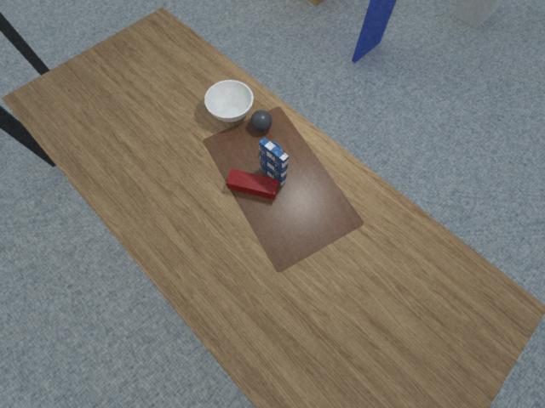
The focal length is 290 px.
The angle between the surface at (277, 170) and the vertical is 0 degrees.
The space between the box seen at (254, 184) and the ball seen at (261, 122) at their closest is 15.7 cm.
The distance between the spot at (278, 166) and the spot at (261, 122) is 18.8 cm.
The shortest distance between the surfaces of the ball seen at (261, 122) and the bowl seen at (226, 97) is 1.4 cm.
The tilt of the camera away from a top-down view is 23 degrees.
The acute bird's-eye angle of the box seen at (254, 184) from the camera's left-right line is 15 degrees.
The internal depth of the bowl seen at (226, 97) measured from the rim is 7.1 cm.
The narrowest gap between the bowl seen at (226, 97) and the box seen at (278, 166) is 15.2 cm.
